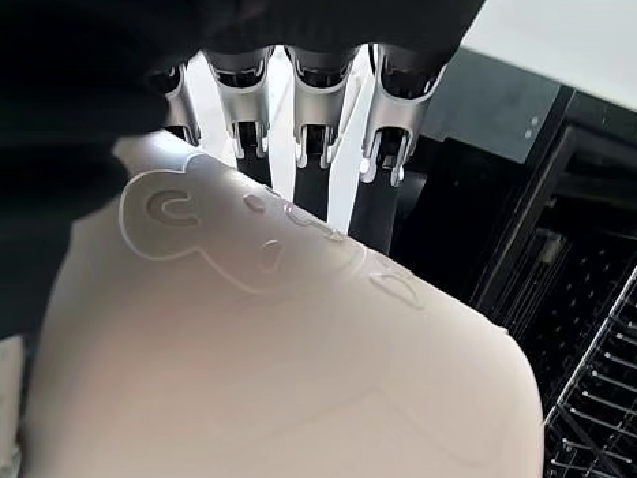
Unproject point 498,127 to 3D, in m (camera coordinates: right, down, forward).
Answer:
(0.131, -0.082, 0.326)

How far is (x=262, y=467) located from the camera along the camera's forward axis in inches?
2.79

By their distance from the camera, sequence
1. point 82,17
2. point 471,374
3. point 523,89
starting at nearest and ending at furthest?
point 82,17 → point 471,374 → point 523,89

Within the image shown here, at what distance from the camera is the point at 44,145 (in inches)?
1.80

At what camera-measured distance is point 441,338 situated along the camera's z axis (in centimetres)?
9.2

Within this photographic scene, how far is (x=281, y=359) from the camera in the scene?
78mm

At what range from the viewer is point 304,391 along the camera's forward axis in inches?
3.05

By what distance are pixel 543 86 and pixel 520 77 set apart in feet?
0.06

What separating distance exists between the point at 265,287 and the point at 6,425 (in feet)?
0.15

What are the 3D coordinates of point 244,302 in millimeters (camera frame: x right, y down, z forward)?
(-14, 12, 82)

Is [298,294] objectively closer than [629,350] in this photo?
Yes

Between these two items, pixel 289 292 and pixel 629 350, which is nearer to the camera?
pixel 289 292

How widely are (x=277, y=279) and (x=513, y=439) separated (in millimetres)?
55

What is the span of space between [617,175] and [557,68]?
0.09m

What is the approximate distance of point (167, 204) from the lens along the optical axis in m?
0.09

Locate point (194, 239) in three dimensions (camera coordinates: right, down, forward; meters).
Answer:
(-0.025, 0.000, 0.086)

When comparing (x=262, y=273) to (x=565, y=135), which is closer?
(x=262, y=273)

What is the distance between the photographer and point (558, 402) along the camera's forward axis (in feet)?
1.34

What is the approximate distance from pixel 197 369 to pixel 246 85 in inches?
3.53

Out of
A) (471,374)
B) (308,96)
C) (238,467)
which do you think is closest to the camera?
(238,467)

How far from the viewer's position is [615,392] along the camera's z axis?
0.39m

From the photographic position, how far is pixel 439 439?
0.08m

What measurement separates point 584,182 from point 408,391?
1.048 ft
